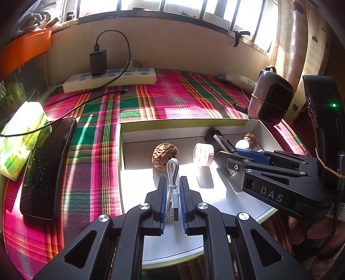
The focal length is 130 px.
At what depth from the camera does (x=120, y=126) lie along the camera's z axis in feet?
0.457

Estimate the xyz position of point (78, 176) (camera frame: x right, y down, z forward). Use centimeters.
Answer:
(-11.3, 3.6, 12.7)

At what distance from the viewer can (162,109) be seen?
0.236 meters

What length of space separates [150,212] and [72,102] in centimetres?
29.0

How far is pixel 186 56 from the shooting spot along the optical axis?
396mm

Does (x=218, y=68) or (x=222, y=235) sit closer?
(x=222, y=235)

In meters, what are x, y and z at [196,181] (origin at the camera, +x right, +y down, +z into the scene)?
(0.028, 0.041, 0.150)

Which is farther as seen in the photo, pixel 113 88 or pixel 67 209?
pixel 113 88

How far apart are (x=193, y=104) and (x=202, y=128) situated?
101 mm

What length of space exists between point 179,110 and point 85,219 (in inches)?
8.94

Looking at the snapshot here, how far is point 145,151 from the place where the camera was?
16.5cm

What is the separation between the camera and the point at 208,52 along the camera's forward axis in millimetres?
395

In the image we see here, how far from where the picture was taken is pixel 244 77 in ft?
1.291

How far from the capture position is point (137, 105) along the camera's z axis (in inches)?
9.25

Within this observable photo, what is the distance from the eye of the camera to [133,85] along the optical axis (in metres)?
0.294

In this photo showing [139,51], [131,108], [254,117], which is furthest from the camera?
[139,51]

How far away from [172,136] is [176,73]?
12.51 inches

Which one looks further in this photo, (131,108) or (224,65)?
(224,65)

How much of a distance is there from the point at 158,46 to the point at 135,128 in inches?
14.26

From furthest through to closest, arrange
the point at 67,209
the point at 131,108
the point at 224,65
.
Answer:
the point at 224,65, the point at 131,108, the point at 67,209

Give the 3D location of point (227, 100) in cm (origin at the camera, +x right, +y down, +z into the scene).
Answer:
(15.0, -12.4, 32.6)

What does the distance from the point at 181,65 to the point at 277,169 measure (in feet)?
1.509

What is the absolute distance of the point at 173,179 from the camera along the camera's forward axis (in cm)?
12.5
